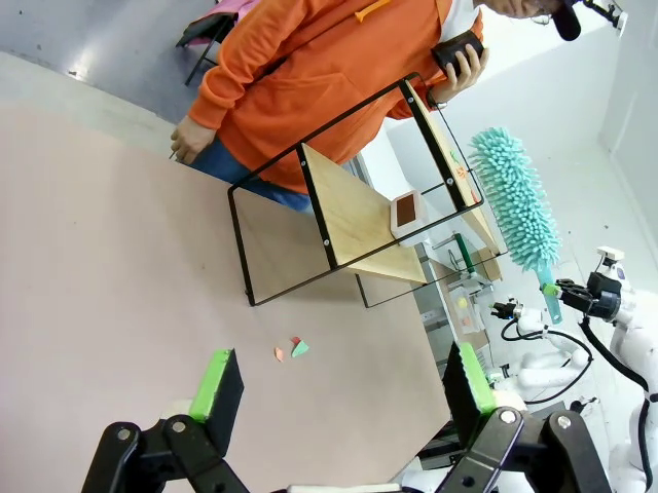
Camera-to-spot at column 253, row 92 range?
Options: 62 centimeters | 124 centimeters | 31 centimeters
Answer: 62 centimeters
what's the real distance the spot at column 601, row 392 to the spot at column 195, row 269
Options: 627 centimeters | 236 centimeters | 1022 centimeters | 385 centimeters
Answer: 385 centimeters
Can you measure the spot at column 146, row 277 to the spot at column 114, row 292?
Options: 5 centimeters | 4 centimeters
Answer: 5 centimeters
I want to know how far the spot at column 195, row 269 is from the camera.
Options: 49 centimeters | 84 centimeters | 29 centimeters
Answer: 49 centimeters
